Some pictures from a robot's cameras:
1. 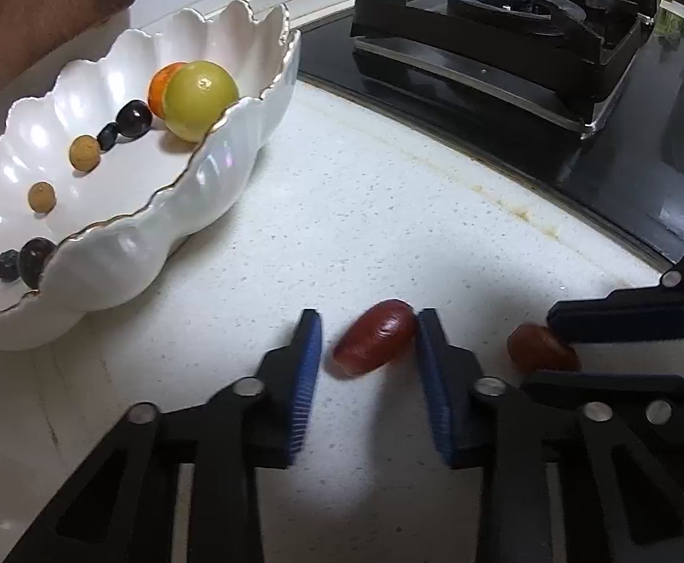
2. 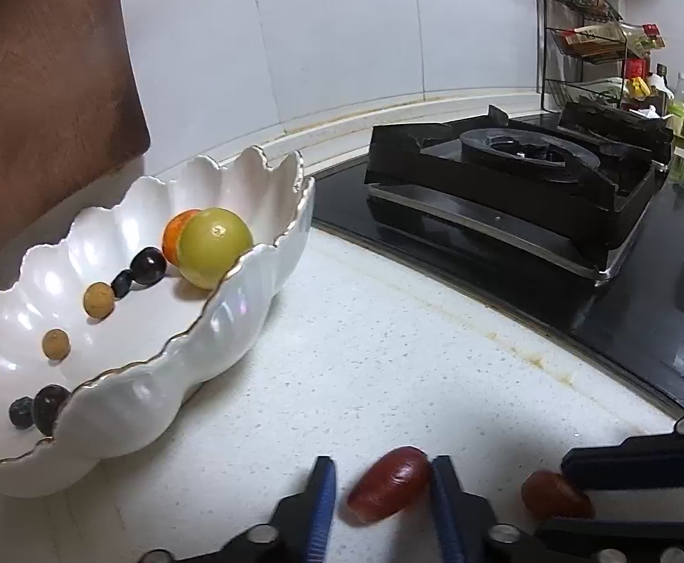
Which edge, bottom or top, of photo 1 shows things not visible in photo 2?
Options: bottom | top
bottom

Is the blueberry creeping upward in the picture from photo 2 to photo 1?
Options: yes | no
yes

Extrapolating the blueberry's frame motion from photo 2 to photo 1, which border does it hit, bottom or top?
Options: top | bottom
top

